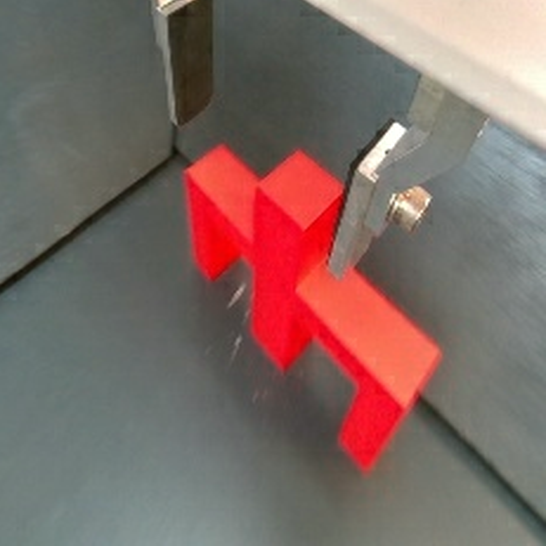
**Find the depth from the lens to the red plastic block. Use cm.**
17.3 cm

